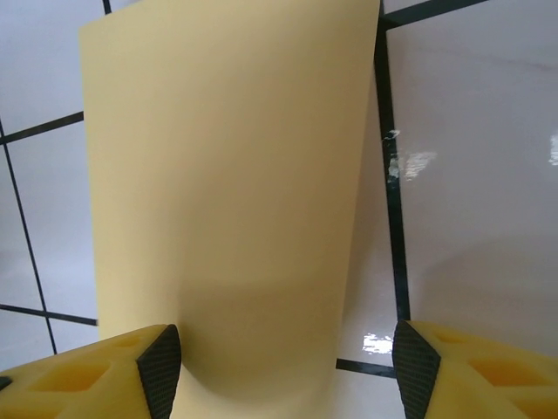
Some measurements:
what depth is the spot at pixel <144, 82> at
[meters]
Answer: Roughly 0.111 m from the viewpoint.
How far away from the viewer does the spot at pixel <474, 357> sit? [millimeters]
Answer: The camera is 69 mm from the spot at pixel <474, 357>.
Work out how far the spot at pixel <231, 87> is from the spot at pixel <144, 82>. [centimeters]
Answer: Best guess: 3.2 cm.
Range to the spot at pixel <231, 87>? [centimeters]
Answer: About 10.1 cm.
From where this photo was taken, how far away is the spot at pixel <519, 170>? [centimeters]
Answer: Close to 8.1 cm.
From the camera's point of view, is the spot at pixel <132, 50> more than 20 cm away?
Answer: no
